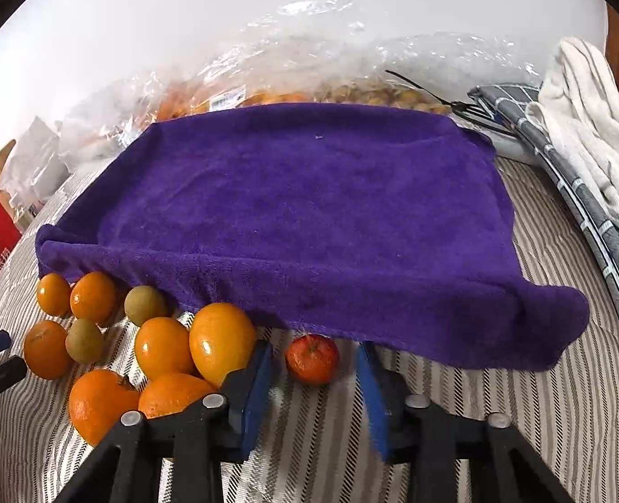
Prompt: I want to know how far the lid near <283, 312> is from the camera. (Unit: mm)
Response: I don't see any lid in this image.

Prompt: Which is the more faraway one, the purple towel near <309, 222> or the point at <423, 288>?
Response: Farther: the purple towel near <309, 222>

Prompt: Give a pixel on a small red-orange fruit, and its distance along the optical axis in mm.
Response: <313, 359>, 107 millimetres

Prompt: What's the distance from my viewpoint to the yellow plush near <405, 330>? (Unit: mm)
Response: I'd need a view that shows the yellow plush, and this one doesn't.

